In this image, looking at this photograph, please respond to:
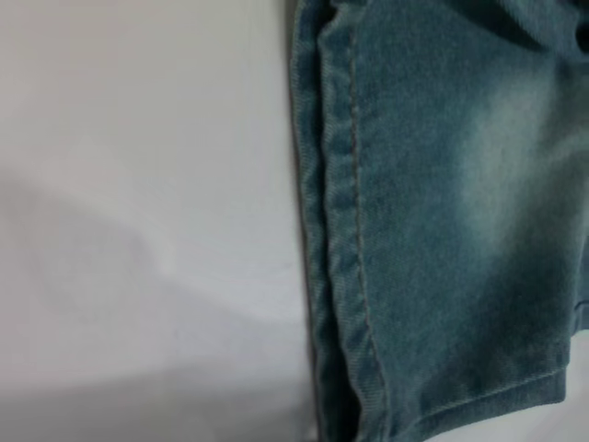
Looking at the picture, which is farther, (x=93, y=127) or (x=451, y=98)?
(x=451, y=98)

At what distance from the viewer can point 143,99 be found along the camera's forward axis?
0.138 m

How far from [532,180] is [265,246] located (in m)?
0.178

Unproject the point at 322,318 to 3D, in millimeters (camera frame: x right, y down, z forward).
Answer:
(12, 32, 190)

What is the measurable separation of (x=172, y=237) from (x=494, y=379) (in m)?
0.175

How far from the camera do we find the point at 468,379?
9.88 inches

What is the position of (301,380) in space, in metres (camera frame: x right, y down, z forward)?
(0.004, 0.052, 0.187)

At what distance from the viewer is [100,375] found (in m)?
0.136

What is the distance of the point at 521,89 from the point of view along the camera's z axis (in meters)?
0.273

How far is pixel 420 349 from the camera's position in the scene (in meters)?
0.231

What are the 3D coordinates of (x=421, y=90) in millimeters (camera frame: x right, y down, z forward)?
(51, -51, 216)

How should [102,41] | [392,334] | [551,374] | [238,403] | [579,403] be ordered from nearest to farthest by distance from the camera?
[102,41] < [238,403] < [392,334] < [551,374] < [579,403]

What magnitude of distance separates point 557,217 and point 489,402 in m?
0.102

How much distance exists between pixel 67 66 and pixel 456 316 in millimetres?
190

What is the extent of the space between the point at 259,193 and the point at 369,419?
0.096 m

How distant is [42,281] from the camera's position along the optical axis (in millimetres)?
125

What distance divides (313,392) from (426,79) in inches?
4.91

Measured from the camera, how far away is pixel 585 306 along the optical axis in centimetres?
35.6

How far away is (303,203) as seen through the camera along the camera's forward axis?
0.179m

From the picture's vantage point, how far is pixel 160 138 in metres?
0.142

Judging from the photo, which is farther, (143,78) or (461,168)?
(461,168)

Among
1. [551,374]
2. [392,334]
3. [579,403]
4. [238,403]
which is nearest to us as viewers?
[238,403]

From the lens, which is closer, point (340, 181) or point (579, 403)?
point (340, 181)
